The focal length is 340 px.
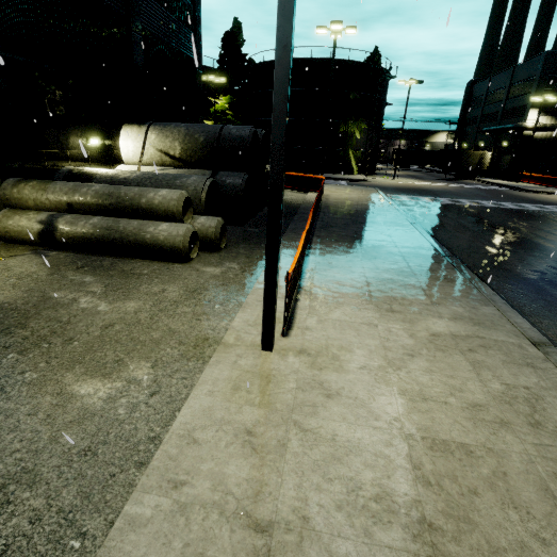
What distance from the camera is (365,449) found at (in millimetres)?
3582

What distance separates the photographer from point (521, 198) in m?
29.1

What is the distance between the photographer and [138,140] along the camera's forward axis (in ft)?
45.2

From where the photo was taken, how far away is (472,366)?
5121 mm

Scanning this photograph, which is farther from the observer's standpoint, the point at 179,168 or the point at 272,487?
the point at 179,168

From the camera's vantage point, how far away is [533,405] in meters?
4.42

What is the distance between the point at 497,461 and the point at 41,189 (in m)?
11.6

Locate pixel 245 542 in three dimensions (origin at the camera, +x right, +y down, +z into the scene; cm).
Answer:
(-26, 205, 267)

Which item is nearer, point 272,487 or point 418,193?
point 272,487

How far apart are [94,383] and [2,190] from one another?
28.1 feet

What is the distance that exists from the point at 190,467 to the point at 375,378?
8.66ft

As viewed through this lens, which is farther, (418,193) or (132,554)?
(418,193)

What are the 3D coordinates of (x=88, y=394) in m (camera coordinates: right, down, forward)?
(-2.39, 1.46, 4.23)

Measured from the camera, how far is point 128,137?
13.8m

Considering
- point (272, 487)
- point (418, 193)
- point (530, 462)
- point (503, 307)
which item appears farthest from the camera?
point (418, 193)

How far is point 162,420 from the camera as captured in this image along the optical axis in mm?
3932

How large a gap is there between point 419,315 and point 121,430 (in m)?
5.34

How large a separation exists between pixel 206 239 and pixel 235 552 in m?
8.03

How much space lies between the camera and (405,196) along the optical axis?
86.4 feet

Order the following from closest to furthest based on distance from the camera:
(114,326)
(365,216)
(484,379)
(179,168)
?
1. (484,379)
2. (114,326)
3. (179,168)
4. (365,216)

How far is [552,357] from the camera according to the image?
5.47m

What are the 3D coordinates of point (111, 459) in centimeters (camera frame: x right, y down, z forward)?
(-169, 182, 341)

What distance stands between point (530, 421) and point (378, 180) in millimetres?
36884
